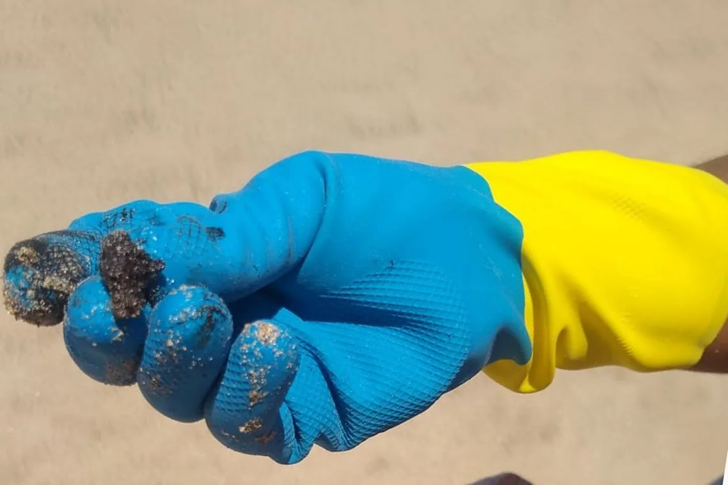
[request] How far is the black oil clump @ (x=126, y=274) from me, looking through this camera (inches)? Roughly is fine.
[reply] About 15in.
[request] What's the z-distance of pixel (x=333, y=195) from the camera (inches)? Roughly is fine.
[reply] About 17in.
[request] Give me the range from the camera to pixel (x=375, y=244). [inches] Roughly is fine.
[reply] About 17in.
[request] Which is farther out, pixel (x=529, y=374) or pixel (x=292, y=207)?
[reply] Pixel (x=529, y=374).
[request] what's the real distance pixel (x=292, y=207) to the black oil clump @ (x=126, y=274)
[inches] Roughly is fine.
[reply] About 3in.
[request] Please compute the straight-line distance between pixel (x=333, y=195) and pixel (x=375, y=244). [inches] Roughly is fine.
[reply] About 1in.
